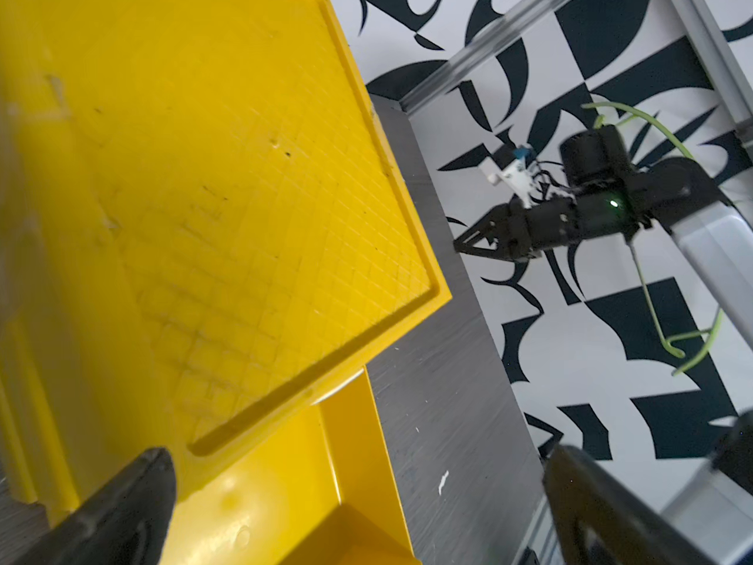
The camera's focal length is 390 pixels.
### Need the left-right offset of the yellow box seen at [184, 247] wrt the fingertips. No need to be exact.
Left 6cm.

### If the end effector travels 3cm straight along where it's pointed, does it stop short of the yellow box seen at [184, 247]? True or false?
True.

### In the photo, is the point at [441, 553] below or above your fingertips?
Below.

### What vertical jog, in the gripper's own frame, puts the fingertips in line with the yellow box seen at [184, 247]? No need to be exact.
Up 3cm.

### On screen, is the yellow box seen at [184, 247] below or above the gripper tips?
Above.

